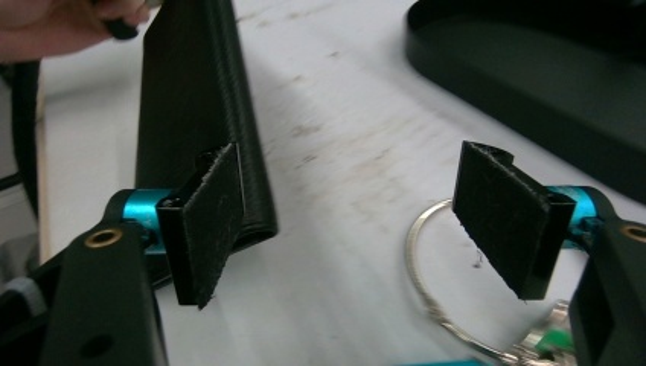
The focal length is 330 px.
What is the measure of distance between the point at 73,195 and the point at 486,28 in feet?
1.240

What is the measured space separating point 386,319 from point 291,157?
12.2cm

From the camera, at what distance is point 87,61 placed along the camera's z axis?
379mm

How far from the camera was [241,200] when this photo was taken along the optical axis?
106 mm

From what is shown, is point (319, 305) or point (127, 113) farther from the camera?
point (127, 113)

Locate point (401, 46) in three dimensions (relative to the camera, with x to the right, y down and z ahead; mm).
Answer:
(75, -130, 316)

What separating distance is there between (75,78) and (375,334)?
400mm

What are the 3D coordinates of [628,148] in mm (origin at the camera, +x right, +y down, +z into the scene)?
(151, -17, 162)

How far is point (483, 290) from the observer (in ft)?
0.494

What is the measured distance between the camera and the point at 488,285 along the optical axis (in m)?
0.152

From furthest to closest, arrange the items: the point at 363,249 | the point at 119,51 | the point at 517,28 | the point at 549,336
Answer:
the point at 119,51 > the point at 517,28 > the point at 363,249 > the point at 549,336

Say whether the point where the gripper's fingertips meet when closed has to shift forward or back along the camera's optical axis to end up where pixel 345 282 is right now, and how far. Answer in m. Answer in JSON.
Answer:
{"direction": "forward", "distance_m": 0.048}

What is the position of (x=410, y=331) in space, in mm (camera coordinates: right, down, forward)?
(38, 64, 142)

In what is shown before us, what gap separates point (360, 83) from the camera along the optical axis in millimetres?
280

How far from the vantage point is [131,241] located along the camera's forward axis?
0.221ft

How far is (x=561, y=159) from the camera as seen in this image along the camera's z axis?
19.5 cm

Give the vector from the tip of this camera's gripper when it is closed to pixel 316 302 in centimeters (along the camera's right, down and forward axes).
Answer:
(-1.2, 5.0, 4.3)

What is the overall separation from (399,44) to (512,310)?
0.257 m

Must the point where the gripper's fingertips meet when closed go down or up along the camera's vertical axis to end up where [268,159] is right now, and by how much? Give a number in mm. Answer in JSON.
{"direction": "up", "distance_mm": 22}

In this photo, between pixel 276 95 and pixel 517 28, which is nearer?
pixel 276 95

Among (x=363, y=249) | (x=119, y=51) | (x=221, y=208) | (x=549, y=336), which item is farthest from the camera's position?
(x=119, y=51)

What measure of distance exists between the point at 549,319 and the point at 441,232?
0.058 m

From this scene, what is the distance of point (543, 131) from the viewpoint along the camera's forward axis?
0.198 m

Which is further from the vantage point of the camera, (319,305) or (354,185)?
(354,185)

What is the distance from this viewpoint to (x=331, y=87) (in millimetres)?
281

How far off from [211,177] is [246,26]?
0.368 metres

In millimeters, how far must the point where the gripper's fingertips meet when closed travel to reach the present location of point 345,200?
83
